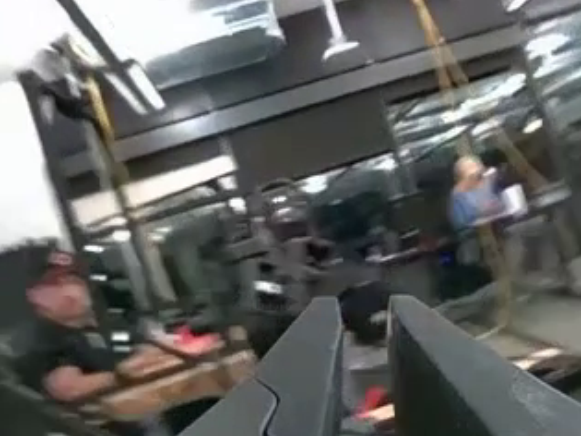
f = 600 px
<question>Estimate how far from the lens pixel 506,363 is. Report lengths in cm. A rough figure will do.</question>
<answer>approx. 8 cm</answer>
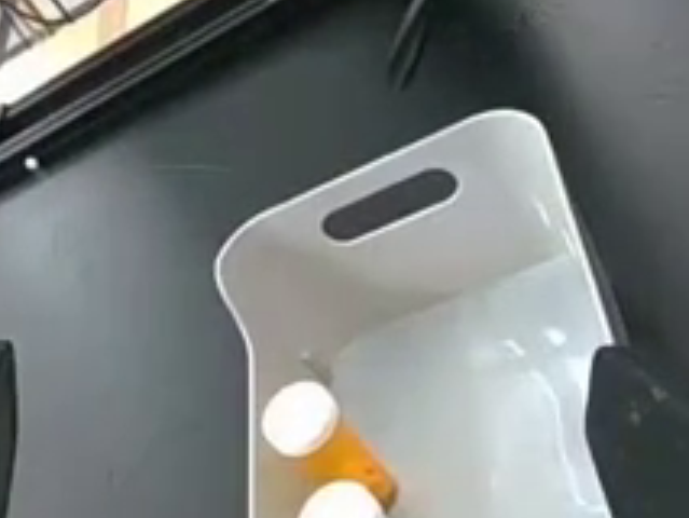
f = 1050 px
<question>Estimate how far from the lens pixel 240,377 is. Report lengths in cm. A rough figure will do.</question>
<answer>approx. 49 cm</answer>
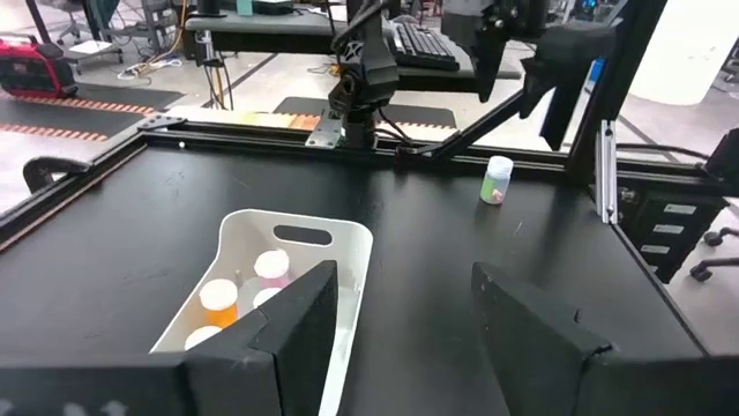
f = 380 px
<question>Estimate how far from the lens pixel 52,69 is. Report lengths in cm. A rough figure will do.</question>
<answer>approx. 276 cm</answer>
